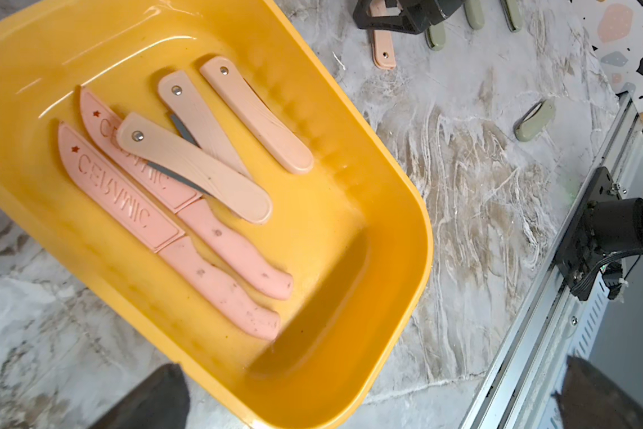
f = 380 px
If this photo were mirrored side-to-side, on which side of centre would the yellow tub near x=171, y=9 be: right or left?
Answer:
right
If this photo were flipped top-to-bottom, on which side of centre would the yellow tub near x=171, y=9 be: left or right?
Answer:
left
